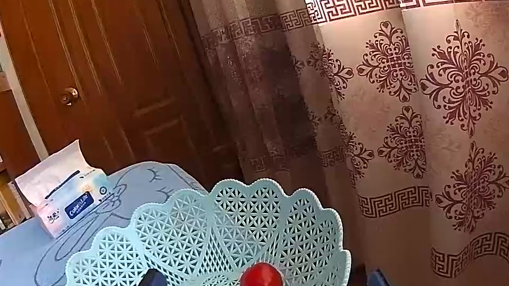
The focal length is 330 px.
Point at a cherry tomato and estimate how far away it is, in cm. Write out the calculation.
Pixel: (262, 281)
Opposite edges: (239, 283), (283, 283)
Size in the image = 283 − 239 = 44 px
Physical size ≈ 3.1 cm
Depth = focal length × physical size / size in the image = 330 × 3.1 / 44 = 23.2 cm
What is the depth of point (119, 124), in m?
1.240
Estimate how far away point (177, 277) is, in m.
0.275
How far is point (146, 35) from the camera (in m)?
1.145
